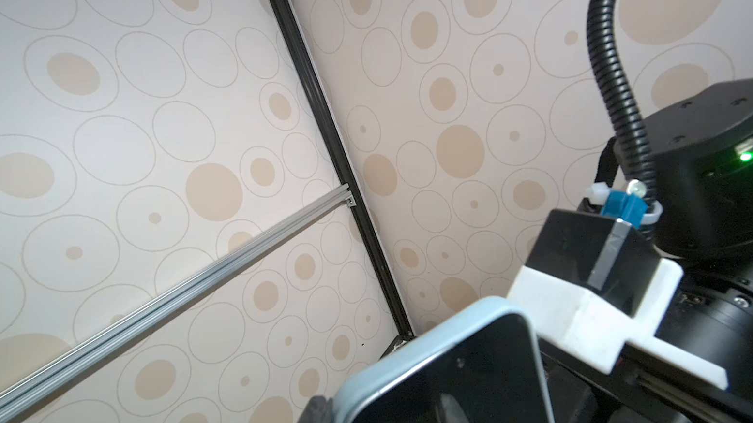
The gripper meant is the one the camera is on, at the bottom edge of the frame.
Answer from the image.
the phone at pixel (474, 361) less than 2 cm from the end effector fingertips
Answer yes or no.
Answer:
No
